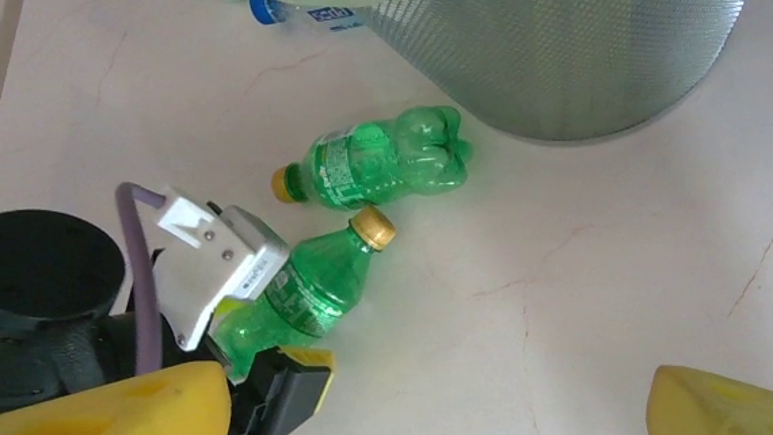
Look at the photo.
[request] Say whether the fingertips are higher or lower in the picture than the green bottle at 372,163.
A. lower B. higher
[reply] A. lower
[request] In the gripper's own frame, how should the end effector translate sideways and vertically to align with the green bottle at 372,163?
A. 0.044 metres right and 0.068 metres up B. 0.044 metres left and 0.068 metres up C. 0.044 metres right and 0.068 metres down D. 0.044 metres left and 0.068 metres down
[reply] D. 0.044 metres left and 0.068 metres down
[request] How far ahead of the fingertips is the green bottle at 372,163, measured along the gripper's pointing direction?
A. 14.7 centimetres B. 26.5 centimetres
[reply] B. 26.5 centimetres
